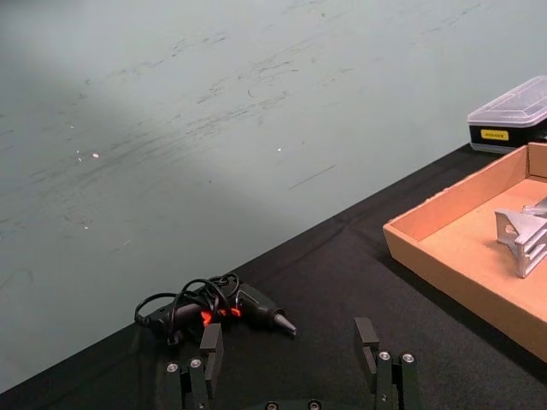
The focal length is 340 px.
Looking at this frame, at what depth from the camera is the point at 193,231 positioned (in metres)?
0.687

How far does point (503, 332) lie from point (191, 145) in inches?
21.69

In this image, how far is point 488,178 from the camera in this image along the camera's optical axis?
1.178 feet

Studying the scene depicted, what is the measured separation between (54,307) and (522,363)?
2.406 ft

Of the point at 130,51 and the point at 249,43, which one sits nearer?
the point at 130,51

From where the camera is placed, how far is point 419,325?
0.871 feet

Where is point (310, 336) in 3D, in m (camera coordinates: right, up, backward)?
(0.031, -0.119, -0.294)

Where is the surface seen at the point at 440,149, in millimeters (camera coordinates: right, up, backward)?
(406, 123, -821)

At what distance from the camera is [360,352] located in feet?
0.511

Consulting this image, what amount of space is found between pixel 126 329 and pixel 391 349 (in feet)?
0.977

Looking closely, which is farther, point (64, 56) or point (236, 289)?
point (64, 56)

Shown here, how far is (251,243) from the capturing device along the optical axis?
736 mm

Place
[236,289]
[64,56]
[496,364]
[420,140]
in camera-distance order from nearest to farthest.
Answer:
1. [496,364]
2. [236,289]
3. [64,56]
4. [420,140]

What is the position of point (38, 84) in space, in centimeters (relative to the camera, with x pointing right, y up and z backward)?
(-38.2, 18.6, -53.9)

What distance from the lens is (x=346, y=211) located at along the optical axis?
45.3 centimetres

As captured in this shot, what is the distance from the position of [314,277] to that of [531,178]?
0.268 metres

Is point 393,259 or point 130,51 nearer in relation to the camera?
point 393,259

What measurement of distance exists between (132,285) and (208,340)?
59.7 cm

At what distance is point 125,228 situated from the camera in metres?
0.643

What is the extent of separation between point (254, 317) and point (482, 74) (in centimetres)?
80.5

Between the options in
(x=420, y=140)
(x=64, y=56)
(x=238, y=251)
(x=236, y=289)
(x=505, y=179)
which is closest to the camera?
(x=236, y=289)

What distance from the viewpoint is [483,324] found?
9.70 inches

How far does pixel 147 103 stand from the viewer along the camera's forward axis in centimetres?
59.5
